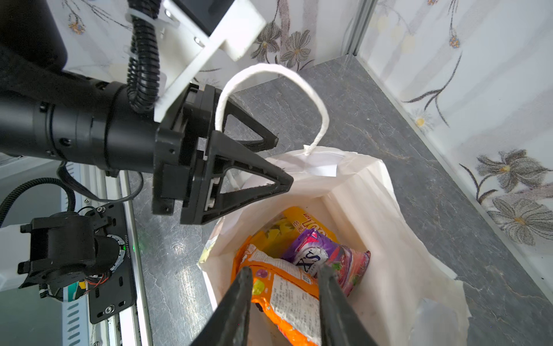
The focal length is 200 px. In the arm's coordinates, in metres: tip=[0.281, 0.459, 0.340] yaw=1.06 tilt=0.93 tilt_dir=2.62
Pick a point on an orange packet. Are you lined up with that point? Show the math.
Orange packet: at (287, 296)
Where the gripper would land if lowered vertically: (279, 274)
Error right in the picture ≈ 0.008 m
Error up in the picture ≈ -0.016 m
Picture right, in the arm's axes = (cos(yaw), sin(yaw)) = (cos(1.06), sin(1.06)) = (0.489, 0.872)
Picture up, in the arm's axes = (-sin(yaw), cos(yaw)) = (-0.872, 0.489)
Move = error right × picture right + error up × picture up = 0.008 × (0.489, 0.872) + (-0.016) × (-0.872, 0.489) = (0.018, -0.001) m
Goal = tip + move = (0.281, 0.459) + (0.018, -0.001) = (0.299, 0.458) m
Distance to move = √(0.018² + (-0.001)²) = 0.018 m
Lined up (within 0.02 m)? 0.018 < 0.02, so yes
